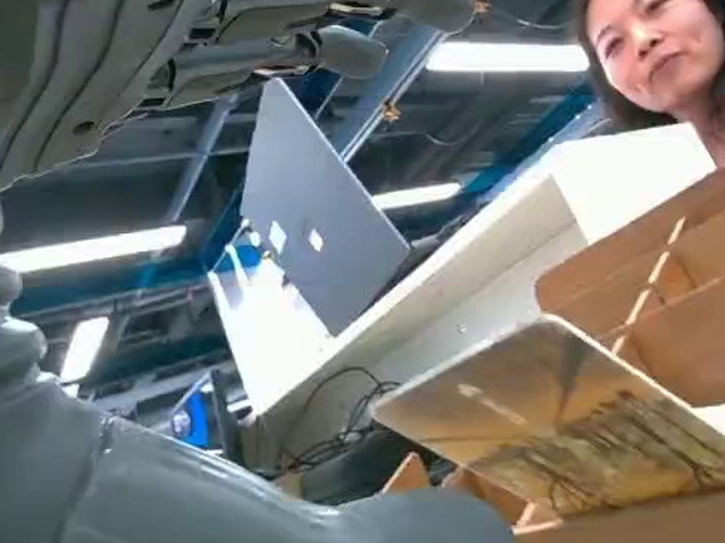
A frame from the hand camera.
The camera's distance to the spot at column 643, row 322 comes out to 17.5 cm.
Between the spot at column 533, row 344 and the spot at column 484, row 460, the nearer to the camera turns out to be the spot at column 533, row 344.
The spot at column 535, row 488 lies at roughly 12.1 cm from the camera.
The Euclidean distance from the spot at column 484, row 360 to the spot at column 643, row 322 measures 10.3 cm.
